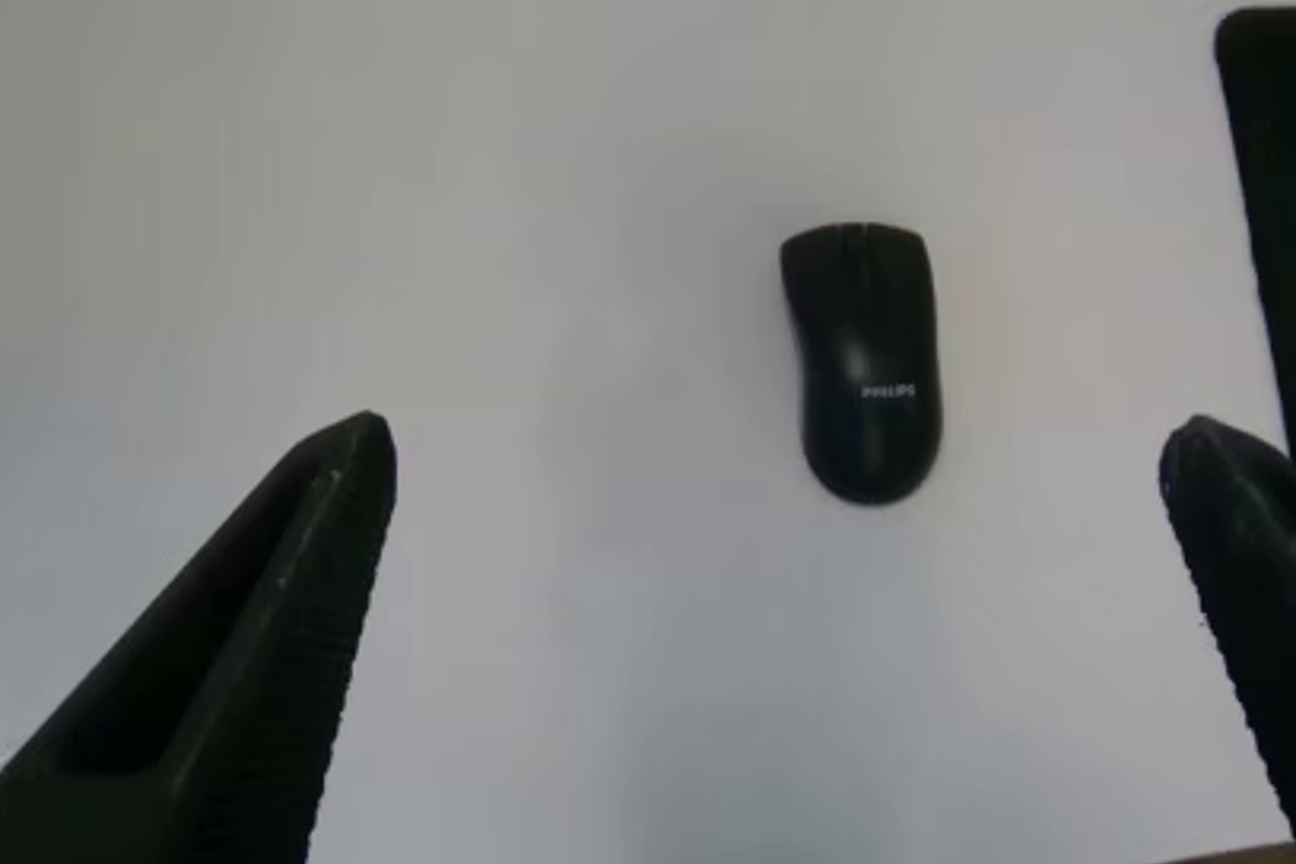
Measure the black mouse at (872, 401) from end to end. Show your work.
Actual size ≈ 10.9 cm
Edge pixels: (850, 223), (885, 504)
Size in the image = √((885 − 850)² + (504 − 223)²) = 283 px
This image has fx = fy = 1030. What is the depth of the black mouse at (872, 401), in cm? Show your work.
Distance = focal length × actual size ÷ size in the image = 1030 × 10.9 ÷ 283 = 39.7 cm
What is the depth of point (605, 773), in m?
0.38
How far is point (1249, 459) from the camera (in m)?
0.10
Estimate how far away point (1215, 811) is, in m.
0.40
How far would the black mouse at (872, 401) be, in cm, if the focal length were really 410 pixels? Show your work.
Distance = focal length × actual size ÷ size in the image = 410 × 10.9 ÷ 283 = 15.8 cm
